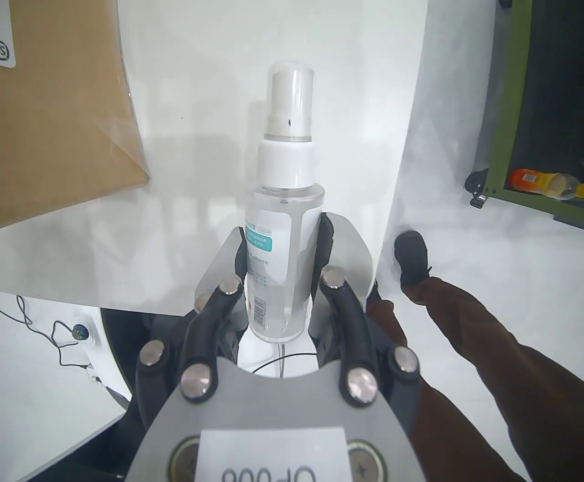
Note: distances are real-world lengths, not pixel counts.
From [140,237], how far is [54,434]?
252.7cm

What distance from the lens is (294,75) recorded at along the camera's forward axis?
0.255 ft

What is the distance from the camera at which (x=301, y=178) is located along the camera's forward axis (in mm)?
93

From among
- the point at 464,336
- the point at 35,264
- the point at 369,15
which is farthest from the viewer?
the point at 464,336

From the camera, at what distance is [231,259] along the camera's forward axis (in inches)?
3.96

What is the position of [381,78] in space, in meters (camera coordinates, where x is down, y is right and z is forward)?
(-0.092, 0.060, 0.121)

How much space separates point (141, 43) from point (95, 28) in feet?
0.080

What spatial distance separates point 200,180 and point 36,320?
5.096ft

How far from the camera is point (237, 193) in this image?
0.504ft

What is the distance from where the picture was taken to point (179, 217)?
16.4 cm

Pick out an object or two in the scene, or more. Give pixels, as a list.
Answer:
- clear spray bottle (284, 205)

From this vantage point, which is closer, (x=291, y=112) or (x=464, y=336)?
(x=291, y=112)

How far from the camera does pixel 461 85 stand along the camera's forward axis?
2.039 ft

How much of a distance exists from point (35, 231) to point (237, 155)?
0.193m

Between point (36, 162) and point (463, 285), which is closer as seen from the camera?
point (36, 162)

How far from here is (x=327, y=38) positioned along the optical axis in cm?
11.6

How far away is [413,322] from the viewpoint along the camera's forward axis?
0.930 meters

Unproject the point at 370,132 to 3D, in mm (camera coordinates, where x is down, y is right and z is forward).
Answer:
(-64, 56, 132)
